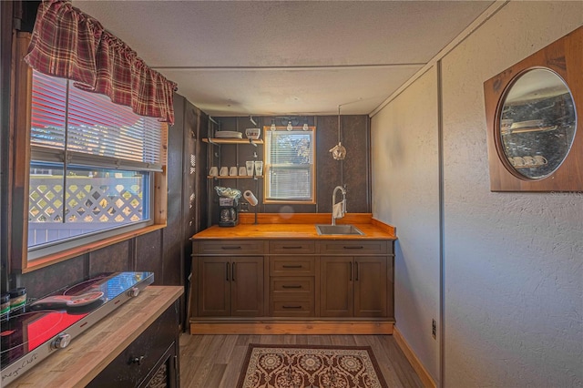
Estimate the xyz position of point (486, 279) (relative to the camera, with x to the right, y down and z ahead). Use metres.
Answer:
(0.99, 0.43, 1.18)

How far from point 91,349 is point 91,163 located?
997 millimetres

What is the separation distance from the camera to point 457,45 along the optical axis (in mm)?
1382

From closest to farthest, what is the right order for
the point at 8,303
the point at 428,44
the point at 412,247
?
1. the point at 8,303
2. the point at 428,44
3. the point at 412,247

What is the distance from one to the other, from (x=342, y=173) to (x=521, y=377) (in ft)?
7.65

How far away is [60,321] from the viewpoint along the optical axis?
840 mm

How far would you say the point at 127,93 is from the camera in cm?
143

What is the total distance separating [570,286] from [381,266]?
1534 millimetres

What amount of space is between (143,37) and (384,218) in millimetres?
2558

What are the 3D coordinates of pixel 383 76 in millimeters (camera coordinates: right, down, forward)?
(754, -963, 1910)

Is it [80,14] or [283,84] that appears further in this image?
[283,84]

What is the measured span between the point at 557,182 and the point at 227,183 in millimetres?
2869

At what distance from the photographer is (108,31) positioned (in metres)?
1.33

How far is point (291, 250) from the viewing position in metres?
2.30

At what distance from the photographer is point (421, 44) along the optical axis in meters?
1.46

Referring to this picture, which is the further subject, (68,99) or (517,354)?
(68,99)

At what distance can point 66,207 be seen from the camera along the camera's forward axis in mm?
1266

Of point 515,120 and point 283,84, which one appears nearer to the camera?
point 515,120

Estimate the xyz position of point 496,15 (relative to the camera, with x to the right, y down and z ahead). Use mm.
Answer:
(976, -851, 1112)

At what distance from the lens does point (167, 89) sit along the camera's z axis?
1832 millimetres

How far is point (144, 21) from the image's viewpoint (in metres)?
1.25

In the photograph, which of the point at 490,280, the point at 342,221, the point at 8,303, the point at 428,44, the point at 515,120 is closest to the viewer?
the point at 8,303

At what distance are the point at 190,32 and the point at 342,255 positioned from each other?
82.5 inches
